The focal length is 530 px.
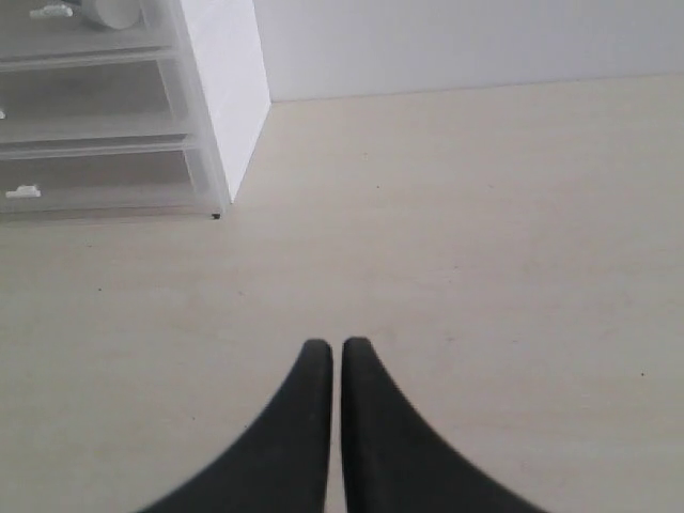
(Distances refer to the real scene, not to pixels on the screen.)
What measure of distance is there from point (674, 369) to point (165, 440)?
0.963 ft

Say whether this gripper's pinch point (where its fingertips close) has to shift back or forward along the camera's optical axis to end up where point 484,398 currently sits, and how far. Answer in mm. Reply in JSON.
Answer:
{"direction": "forward", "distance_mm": 182}

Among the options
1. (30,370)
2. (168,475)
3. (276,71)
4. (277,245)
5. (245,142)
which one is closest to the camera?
(168,475)

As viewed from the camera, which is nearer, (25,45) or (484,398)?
(484,398)

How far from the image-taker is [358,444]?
0.076m

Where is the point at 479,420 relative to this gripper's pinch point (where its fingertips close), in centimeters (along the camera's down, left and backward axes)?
(7.0, -7.7, -17.1)

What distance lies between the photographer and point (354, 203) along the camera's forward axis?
47.8 cm

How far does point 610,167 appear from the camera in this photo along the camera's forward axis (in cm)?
48.8

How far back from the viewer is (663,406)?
0.288m

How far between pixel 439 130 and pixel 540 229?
20.0cm

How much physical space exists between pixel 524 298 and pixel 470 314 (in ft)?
0.133

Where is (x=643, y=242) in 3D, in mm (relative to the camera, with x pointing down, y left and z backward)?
(6, -228, -399)

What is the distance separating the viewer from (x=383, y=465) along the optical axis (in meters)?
0.069

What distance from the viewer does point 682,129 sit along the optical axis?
0.534m

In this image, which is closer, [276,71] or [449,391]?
[449,391]

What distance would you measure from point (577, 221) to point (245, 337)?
276 millimetres

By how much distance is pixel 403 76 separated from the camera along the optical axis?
0.659 m

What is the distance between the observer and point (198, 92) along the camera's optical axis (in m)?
0.425

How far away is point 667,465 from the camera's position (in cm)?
26.1

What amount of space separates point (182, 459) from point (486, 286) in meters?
0.225

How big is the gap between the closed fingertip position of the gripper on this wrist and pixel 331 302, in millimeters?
257

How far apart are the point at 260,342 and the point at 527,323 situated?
176 millimetres

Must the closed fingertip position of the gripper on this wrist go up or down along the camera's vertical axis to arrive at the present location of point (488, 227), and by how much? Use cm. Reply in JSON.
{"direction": "up", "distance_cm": 3.8}

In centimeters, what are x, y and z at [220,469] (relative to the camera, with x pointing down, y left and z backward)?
(3.0, 1.5, -6.8)

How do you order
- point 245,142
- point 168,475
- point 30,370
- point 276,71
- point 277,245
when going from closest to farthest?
point 168,475, point 30,370, point 277,245, point 245,142, point 276,71

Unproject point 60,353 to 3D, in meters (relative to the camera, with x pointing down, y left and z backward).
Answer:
(0.081, 0.190, -0.361)
